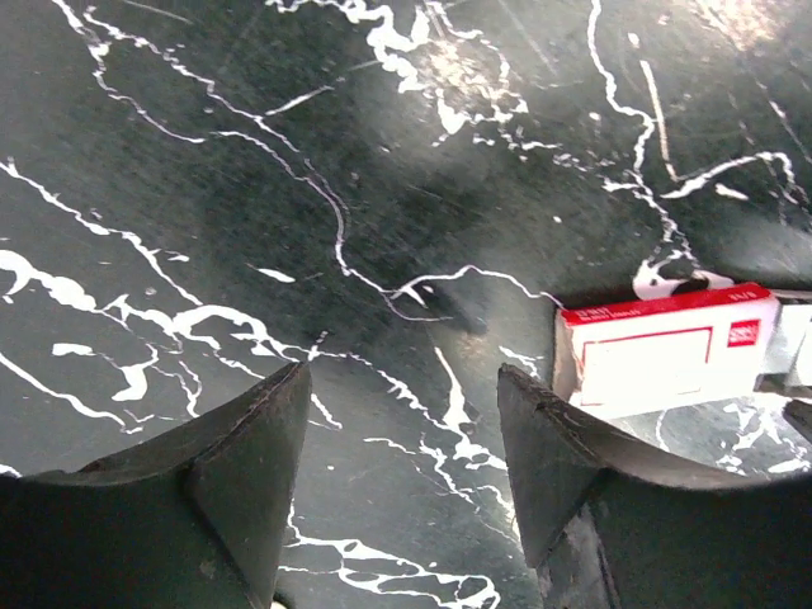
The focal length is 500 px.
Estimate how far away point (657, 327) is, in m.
0.156
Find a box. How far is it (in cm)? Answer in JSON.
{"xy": [665, 349], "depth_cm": 15.9}
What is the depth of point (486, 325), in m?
0.163
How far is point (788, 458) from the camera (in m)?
0.204
